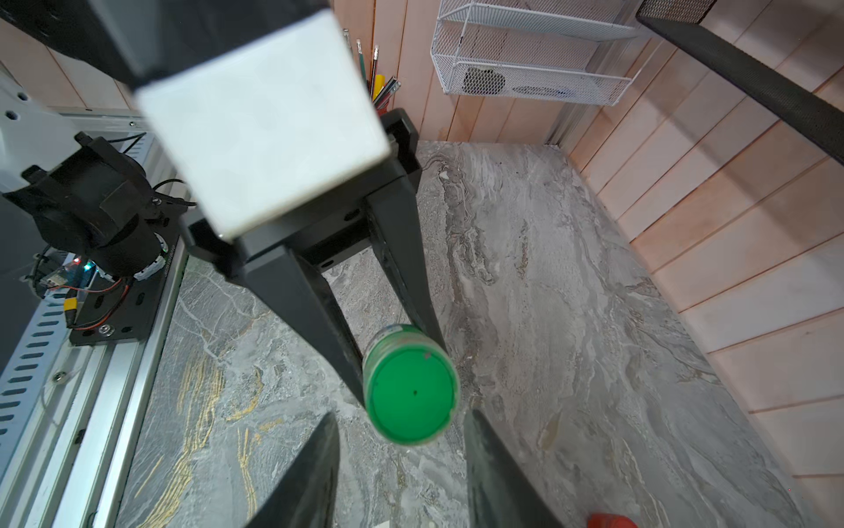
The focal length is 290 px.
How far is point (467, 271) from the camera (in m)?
0.449
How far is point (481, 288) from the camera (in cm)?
43.5
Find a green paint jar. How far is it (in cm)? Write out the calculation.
Location: (411, 382)
Edges: (363, 384), (459, 384)
Apparent span = 459 - 363 = 96 px
True span ≈ 3.2 cm
Distance from the camera = focal length * true span / apparent span = 290 * 3.2 / 96 = 9.7 cm
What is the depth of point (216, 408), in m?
0.304
